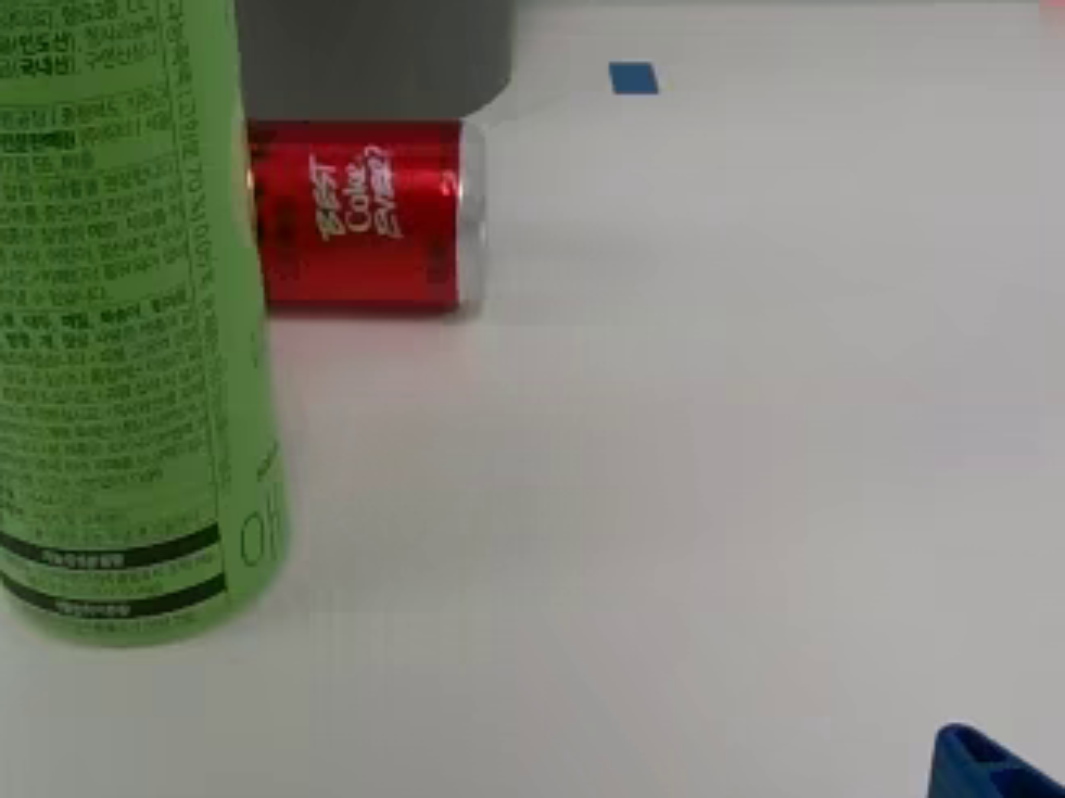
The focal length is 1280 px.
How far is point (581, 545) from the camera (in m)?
0.290
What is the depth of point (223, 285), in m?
0.229
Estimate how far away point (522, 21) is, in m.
0.605
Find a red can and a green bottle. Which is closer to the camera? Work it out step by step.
Red can: pixel (366, 216), depth: about 34.7 cm
Green bottle: pixel (50, 63), depth: about 19.1 cm
Comparison: 19.1 < 34.7
Closer: green bottle
